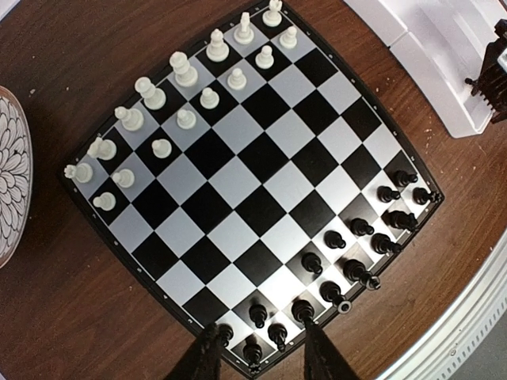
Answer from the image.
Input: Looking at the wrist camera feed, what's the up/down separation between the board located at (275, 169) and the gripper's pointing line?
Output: Up 0.7 inches.
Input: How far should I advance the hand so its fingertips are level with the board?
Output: Approx. 5.8 inches.
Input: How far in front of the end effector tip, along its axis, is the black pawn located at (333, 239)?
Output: Approx. 4.8 inches.
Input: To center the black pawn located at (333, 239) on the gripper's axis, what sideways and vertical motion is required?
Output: Right 2.3 inches, down 1.4 inches.
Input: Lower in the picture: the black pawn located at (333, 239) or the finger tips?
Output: The finger tips.
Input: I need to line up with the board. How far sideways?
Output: Right 0.4 inches.
